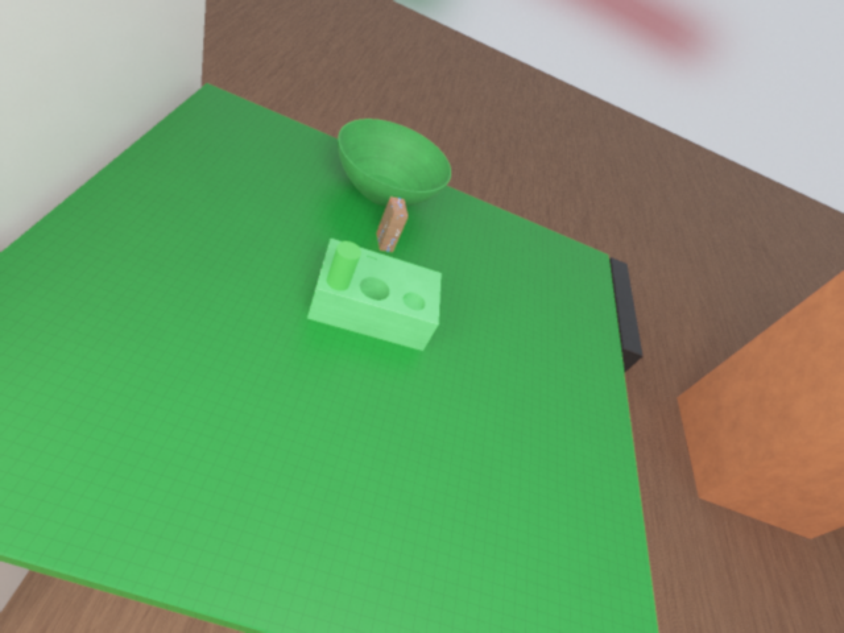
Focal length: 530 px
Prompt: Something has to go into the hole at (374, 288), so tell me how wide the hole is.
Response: 1.9 inches

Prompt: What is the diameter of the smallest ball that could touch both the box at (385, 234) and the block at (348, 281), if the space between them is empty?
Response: 3.6 inches

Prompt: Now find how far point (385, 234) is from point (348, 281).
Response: 8.2 inches

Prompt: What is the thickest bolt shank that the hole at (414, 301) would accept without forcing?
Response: 1.5 inches

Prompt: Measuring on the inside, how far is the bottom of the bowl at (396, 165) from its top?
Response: 3.5 inches

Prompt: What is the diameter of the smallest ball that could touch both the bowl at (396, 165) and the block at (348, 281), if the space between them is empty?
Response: 6.3 inches

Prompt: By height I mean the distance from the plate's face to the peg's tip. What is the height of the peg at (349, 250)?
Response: 2.6 inches

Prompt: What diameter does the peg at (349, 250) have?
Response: 1.4 inches

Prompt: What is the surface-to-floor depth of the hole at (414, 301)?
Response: 0.6 inches

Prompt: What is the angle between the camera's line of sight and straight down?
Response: 46 deg

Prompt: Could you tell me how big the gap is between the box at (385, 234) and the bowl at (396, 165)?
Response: 0.8 inches

